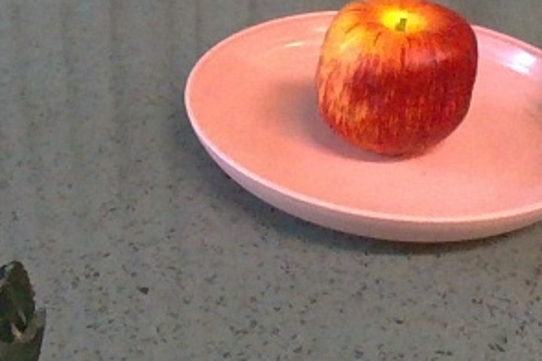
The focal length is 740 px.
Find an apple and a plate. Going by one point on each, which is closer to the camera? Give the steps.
Apple: pixel (397, 74), depth ≈ 29.9 cm
Plate: pixel (531, 153), depth ≈ 33.7 cm
Comparison: 29.9 < 33.7
Closer to the camera: apple
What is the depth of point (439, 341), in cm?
24.8
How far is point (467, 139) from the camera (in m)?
0.350
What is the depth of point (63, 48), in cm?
45.0
